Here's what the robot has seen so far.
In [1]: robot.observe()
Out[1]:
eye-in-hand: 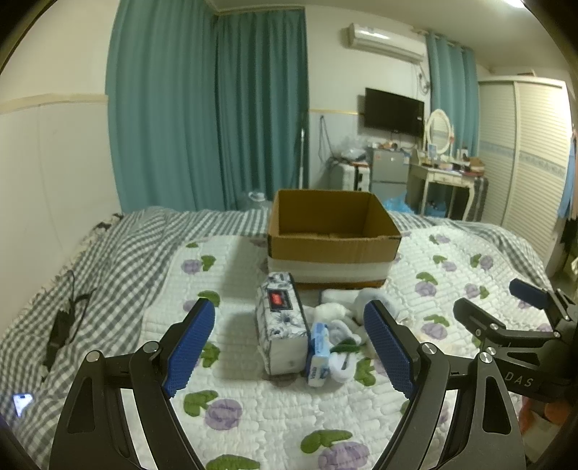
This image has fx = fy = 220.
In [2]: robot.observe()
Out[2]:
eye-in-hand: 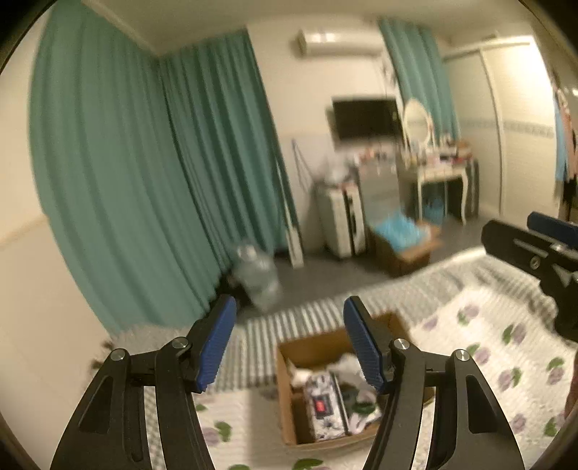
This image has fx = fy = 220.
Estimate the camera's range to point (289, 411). approx. 261 mm
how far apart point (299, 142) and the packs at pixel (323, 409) approx. 2011 mm
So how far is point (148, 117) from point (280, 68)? approx. 1261 mm
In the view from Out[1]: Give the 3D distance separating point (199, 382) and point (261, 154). approx. 2175 mm
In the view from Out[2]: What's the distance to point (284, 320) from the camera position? approx. 535 mm
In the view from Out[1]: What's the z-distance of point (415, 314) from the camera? approx. 313 mm
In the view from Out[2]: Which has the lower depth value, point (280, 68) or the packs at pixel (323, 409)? the packs at pixel (323, 409)
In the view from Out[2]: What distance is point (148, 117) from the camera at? approx. 1206 mm
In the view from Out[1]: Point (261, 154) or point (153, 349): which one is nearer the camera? point (153, 349)
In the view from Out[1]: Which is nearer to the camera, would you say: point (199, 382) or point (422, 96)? point (199, 382)
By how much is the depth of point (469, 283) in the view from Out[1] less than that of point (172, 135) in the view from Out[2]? 1307 mm
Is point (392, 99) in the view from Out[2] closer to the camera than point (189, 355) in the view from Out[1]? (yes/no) no
